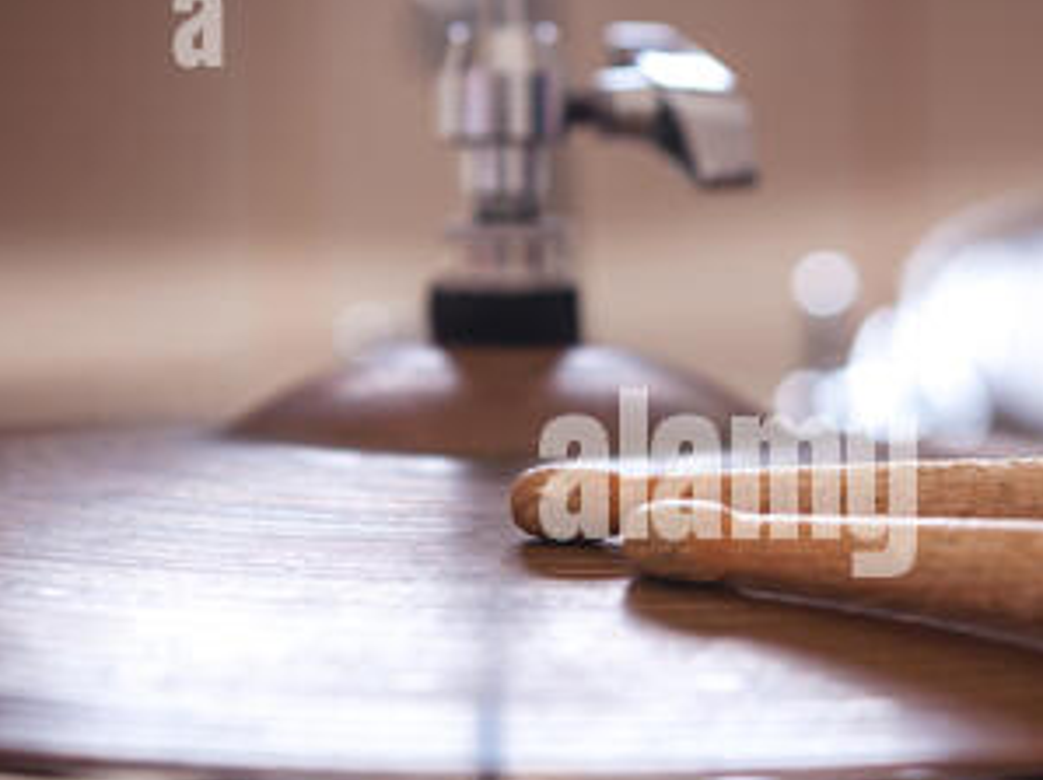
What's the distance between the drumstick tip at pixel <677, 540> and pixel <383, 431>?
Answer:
6.8 cm
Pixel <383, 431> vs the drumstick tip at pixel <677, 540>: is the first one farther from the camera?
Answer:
yes
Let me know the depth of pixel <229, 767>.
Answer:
28.1 cm
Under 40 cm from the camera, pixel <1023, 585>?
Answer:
yes
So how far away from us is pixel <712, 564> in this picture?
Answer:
31.3 cm
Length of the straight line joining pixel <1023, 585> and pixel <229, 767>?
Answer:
9.4 cm
